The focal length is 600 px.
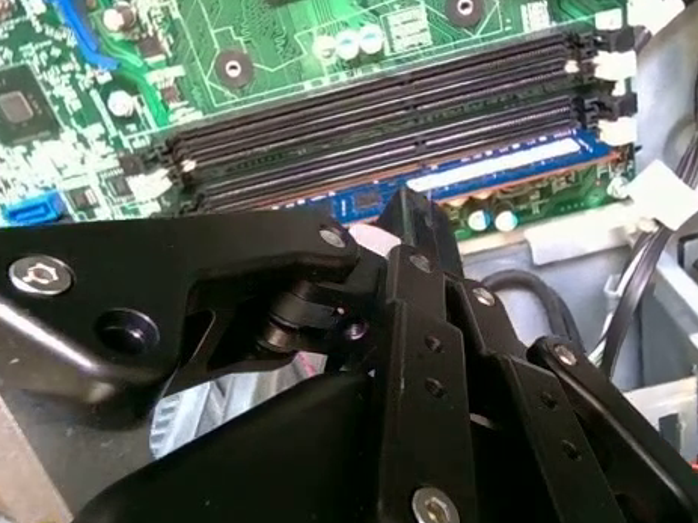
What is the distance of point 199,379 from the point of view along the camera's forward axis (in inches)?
3.83

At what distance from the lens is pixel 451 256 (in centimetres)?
13.5

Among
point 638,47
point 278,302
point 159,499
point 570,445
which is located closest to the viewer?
point 159,499

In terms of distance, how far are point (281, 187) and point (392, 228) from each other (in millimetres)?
71

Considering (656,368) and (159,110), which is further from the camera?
(656,368)

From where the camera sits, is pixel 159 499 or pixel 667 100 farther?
pixel 667 100

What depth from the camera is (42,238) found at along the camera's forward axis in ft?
0.249

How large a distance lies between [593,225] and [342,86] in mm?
110

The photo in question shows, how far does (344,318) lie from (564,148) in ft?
0.341

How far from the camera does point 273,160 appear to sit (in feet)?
0.670

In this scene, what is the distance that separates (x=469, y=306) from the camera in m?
0.118

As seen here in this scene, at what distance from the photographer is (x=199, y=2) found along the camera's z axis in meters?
0.181

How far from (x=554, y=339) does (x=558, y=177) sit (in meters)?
0.104

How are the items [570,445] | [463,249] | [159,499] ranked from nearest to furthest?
[159,499]
[570,445]
[463,249]

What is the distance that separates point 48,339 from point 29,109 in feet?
0.528

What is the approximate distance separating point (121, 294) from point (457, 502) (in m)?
0.047

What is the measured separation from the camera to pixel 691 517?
0.084 m

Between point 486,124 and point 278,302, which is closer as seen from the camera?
point 278,302

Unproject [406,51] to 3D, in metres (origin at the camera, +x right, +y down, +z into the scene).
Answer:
(0.018, -0.067, 0.187)

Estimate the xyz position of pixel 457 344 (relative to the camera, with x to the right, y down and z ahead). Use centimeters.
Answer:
(1.8, 1.3, 9.6)

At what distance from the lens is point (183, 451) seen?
67 mm

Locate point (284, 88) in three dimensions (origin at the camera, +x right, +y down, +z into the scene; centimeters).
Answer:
(-2.1, -5.6, 19.3)

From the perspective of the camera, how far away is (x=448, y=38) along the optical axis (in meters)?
0.185
